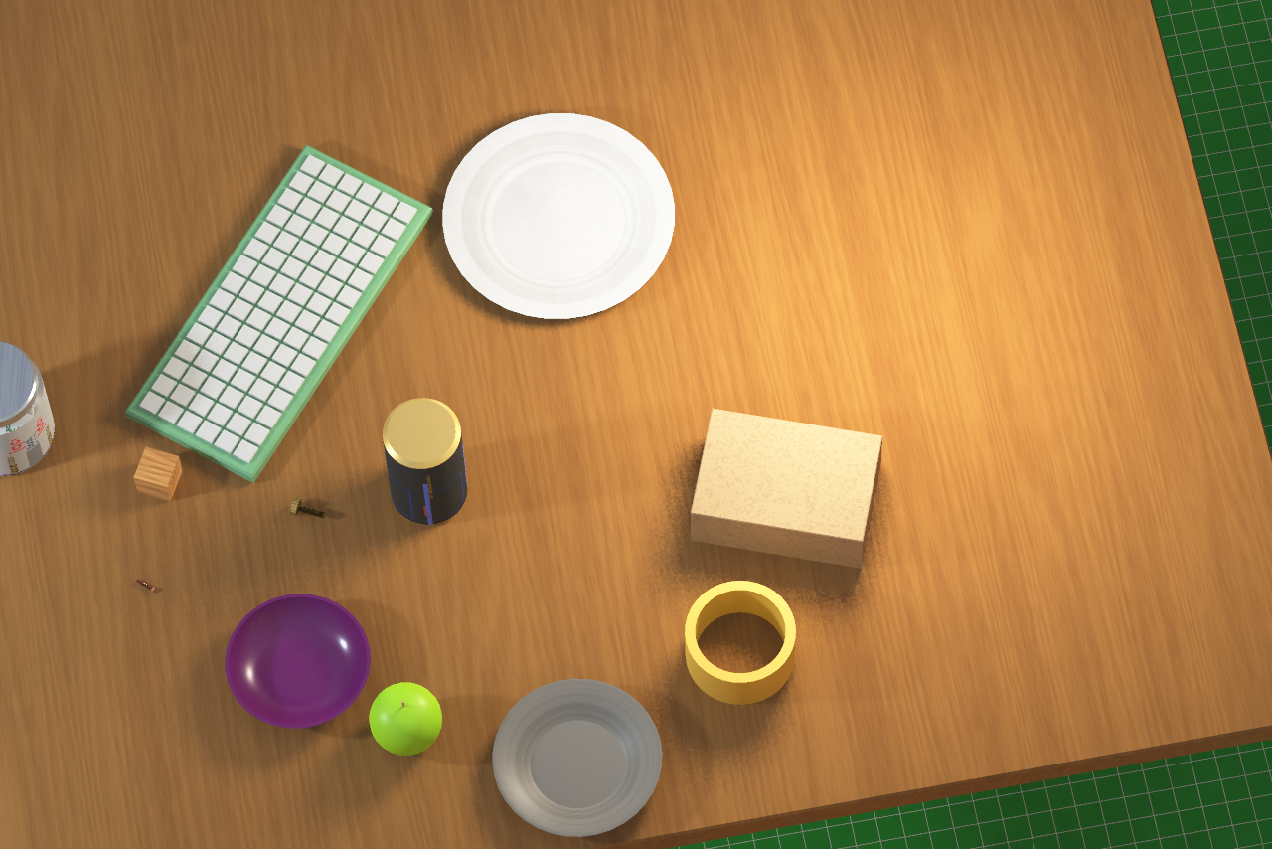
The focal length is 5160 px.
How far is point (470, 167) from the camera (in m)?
4.552
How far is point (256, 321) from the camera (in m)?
4.488
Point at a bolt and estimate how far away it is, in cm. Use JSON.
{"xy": [304, 509], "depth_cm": 441.9}
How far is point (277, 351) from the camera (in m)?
4.475
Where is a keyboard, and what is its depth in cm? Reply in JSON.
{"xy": [279, 313], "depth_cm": 449.1}
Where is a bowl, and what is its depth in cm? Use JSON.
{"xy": [297, 660], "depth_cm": 436.4}
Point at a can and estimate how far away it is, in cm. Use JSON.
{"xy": [425, 460], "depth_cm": 431.1}
